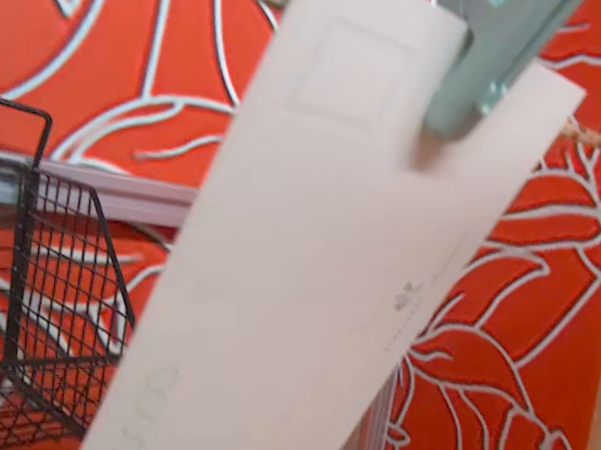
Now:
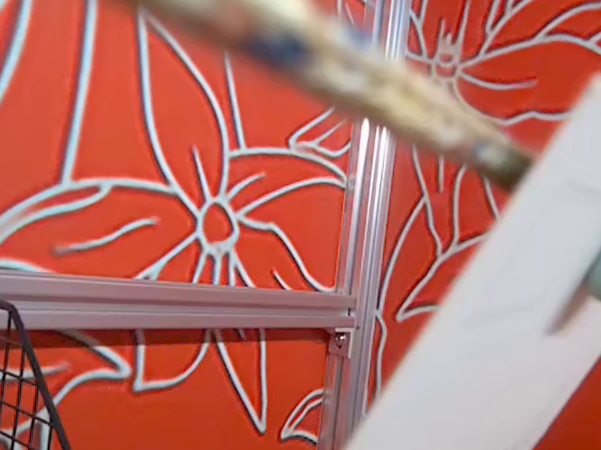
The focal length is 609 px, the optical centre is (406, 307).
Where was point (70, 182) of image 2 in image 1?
[149, 97]
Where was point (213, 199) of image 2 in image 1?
hidden
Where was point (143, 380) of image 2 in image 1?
hidden
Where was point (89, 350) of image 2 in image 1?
[159, 246]
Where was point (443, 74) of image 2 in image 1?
hidden
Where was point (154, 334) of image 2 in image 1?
hidden
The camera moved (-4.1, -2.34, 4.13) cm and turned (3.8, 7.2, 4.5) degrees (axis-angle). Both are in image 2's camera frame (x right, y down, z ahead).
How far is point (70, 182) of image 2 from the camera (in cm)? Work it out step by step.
Same point in image 1: (149, 97)
Lens distortion: small, but non-square pixels can throw off triangulation
Estimated depth: about 39.3 cm
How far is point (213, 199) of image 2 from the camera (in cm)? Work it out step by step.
Same point in image 1: hidden, so can't triangulate
Estimated depth: about 49.3 cm
